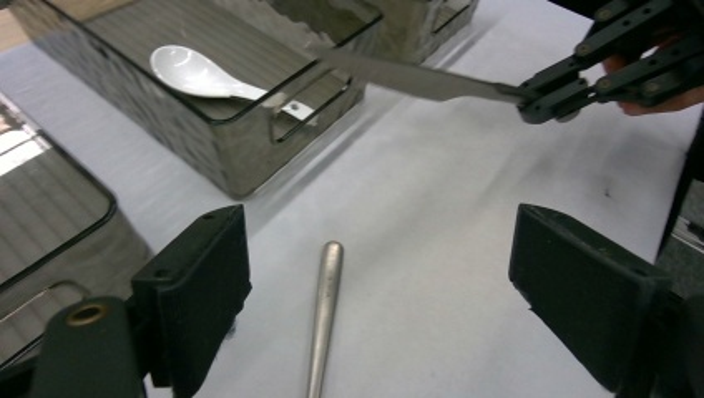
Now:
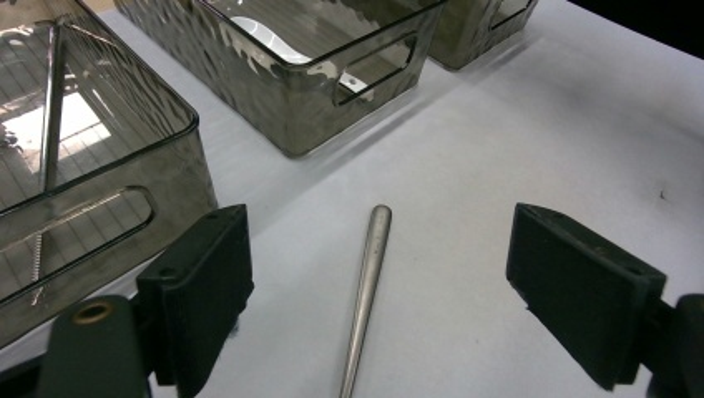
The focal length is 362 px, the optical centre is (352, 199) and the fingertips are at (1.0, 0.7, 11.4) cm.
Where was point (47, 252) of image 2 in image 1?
out of view
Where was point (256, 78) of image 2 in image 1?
[185, 127]
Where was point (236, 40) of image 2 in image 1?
[157, 91]
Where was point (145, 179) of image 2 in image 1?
[71, 271]
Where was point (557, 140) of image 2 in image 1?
[507, 146]
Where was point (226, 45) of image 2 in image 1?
[149, 93]
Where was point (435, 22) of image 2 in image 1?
[372, 41]
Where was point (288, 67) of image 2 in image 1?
[212, 123]
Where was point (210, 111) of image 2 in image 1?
[146, 156]
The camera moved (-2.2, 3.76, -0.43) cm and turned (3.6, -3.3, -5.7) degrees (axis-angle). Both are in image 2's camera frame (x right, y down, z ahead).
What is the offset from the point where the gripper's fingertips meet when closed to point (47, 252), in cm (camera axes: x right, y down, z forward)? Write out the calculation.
In image 1: out of view, so can't triangulate
Depth ≈ 19.0 cm
Right of the camera ≈ -16.2 cm
Down from the camera ≈ 2.8 cm
From the fingertips = (right, down, depth) - fingertips = (-16.2, 2.8, 19.0) - (1.0, 0.7, 11.4) = (-17.2, 2.1, 7.6) cm
If I closed now, would that point be between the fingertips? no
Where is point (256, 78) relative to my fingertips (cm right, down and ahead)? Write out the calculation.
In image 1: (185, 127)
Lens distortion: small
Without the rotation = (185, 127) rotated by (-3.6, 3.3, 5.7) degrees = (218, 137)
Parallax in y = 137 - 78 = 59 px
Pixels from centre = 137 - 199 = -62 px
Depth = (focal length · move down - pixels from centre · move ahead) / parallax = (362 · 3.76 - (-62) · (-0.43)) / 59 = (1361.12 - 26.66) / 59 = 1334.46 / 59 = 22.6 cm
Right of the camera = (x - centre x) · depth / focal length = (256 - 352) · 22.6 / 362 = -6.0 cm
Down from the camera = (y - centre y) · depth / focal length = (78 - 199) · 22.6 / 362 = -7.6 cm
From the fingertips = (right, down, depth) - fingertips = (-6.0, -7.6, 22.6) - (1.0, 0.7, 11.4) = (-7.0, -8.3, 11.2) cm
If I closed now, would that point be between the fingertips? no
